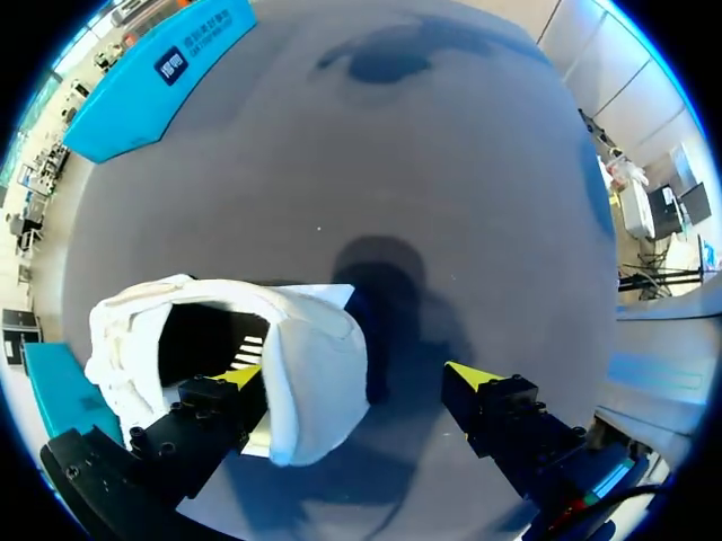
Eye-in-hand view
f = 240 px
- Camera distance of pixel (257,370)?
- In this image, the depth of pixel (257,370) is roughly 0.087 m.
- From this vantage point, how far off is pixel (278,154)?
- Looking through the camera, pixel (278,154) is about 0.193 m away.
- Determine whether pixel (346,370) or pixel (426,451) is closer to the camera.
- Checking pixel (346,370) against pixel (426,451), the one with less depth is pixel (346,370).
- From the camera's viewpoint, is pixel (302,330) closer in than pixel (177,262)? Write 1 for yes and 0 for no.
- 1
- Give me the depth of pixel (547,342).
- From where the picture was taken, pixel (547,342) is about 0.163 m away.
